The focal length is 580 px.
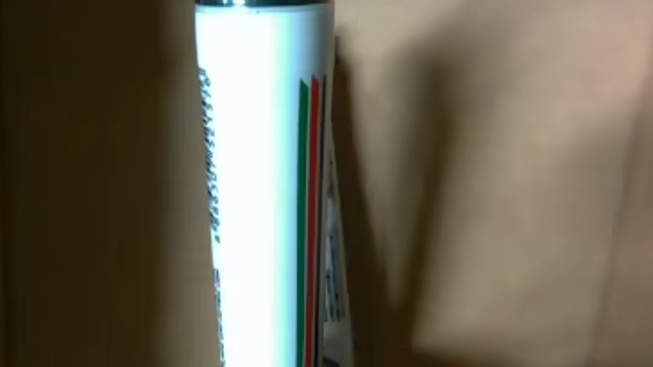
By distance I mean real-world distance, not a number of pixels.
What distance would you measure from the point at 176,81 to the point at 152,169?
0.02 metres

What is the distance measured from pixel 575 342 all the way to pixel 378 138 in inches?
2.28

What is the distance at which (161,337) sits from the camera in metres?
0.13

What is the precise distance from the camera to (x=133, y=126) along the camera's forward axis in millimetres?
118

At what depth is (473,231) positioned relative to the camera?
120 mm

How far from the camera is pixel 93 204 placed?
121mm

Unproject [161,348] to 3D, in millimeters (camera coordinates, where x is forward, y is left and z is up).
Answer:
(126, 37, -37)

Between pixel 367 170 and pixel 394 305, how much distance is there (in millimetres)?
29

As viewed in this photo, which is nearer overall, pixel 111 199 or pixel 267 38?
pixel 267 38

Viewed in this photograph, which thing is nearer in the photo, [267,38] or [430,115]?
[267,38]

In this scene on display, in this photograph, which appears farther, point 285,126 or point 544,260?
point 544,260

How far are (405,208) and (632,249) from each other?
0.142 ft

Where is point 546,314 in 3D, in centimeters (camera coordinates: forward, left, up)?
(12.2, -4.4, -2.7)

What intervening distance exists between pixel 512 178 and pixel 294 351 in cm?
6.4

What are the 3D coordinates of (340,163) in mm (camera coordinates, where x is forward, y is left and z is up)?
(117, -2, 4)

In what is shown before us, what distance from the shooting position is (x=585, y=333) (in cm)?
12.2

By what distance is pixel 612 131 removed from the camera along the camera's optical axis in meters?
0.12

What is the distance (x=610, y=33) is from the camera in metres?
0.11

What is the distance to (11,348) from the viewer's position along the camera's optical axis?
0.416 feet

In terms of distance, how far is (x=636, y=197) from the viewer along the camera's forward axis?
11.6 cm

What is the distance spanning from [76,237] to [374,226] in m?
0.07
